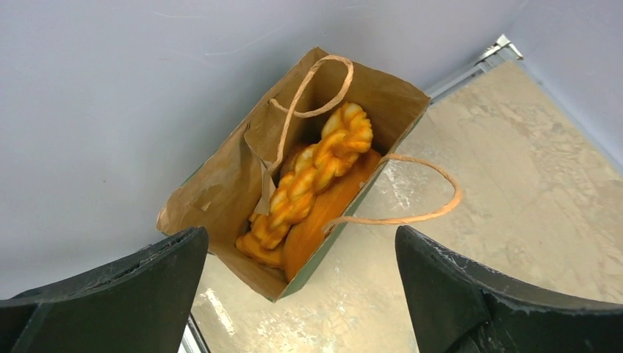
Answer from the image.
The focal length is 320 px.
Please compute the straight-line distance between the surface at [26, 288] and the surface at [344, 18]. No need to be exact. Reply in plain English.
It comes to 50 centimeters.
How far is the surface at [443, 130] from me, looking through this camera? No need to be exact. Reply in plain English.
54 centimeters or so.
Now find how far the surface at [541, 256] is from the surface at [443, 130]. No need to be exact. Reply in plain English.
That's roughly 25 centimeters.
What distance separates the surface at [344, 18] from the camera? No need to be exact. Reply in plain English.
Somewhere near 31 centimeters.
what depth is the surface at [170, 254] at
No need to be exact. Reply in plain English.
11 centimeters or so.
I want to know how far the surface at [541, 256] is from the camera. No need to be exact. Reply in plain English.
The depth is 49 centimeters.
Please tell me the depth of the surface at [140, 183] as seen from the camera. No need to be exact. Reply in plain English.
About 34 centimeters from the camera.
